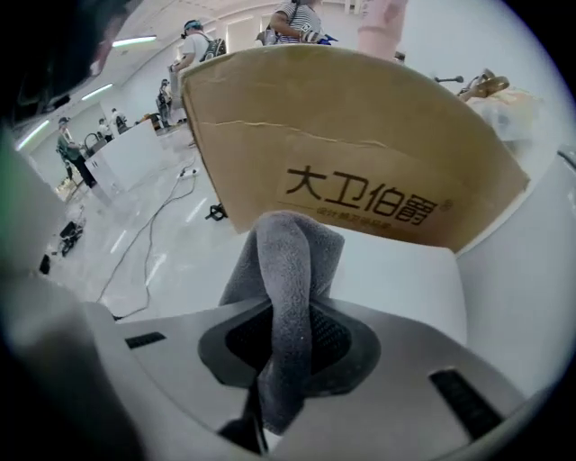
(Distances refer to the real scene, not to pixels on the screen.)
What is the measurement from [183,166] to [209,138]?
1.288 meters

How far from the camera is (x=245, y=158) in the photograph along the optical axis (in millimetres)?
261

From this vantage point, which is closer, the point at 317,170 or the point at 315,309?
the point at 315,309

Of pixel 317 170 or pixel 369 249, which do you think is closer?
pixel 369 249

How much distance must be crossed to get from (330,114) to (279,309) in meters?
0.251

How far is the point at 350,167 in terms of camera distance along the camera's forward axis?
0.223 metres

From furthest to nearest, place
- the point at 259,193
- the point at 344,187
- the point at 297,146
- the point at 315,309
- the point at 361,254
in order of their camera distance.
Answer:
the point at 259,193 → the point at 344,187 → the point at 297,146 → the point at 361,254 → the point at 315,309

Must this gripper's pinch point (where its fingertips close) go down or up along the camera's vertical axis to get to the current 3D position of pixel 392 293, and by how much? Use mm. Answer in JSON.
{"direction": "down", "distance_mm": 39}

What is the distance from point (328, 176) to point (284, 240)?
0.202 metres

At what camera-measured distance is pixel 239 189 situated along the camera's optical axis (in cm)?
33.3

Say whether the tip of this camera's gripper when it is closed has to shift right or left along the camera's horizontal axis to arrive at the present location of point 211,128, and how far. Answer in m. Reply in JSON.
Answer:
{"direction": "left", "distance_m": 0.152}

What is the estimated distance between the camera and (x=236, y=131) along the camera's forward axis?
0.707ft

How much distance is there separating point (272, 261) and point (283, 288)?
2.0cm

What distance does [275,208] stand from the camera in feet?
1.156

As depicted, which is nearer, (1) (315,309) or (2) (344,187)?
(1) (315,309)

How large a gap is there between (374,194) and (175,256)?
0.858 m

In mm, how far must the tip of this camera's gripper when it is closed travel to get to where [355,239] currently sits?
146

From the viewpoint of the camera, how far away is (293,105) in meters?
0.167

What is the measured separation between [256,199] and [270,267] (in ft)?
0.924

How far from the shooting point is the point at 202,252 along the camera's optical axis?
23.63 inches

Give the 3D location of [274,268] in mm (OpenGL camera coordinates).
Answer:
(-11, -28, -94)

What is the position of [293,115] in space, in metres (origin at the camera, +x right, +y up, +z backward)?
(0.007, 0.179, -0.180)

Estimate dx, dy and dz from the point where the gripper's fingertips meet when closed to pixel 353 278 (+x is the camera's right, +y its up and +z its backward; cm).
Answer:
(9.6, -1.7, -6.7)

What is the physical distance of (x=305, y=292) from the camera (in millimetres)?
89

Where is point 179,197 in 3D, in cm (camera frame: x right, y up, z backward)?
(-81.1, 22.9, -83.0)

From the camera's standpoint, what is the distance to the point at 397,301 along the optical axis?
0.487 ft

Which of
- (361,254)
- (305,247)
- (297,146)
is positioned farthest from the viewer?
(297,146)
